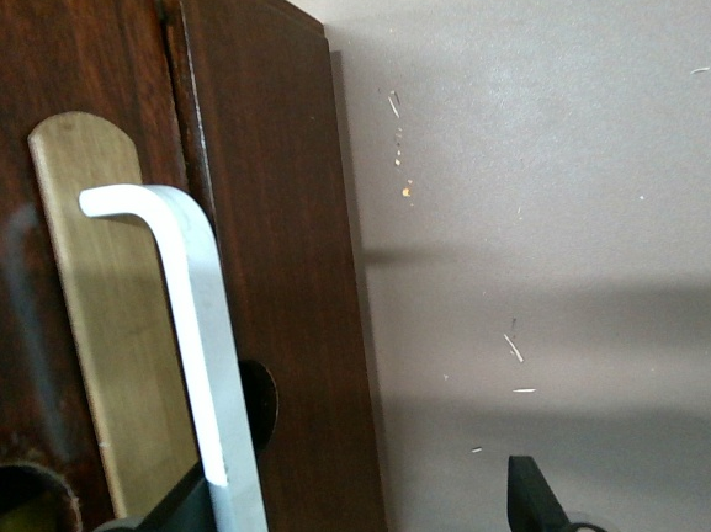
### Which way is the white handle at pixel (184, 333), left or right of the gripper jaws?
Left.

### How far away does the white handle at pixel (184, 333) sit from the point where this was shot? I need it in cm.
Approximately 12.6 centimeters.

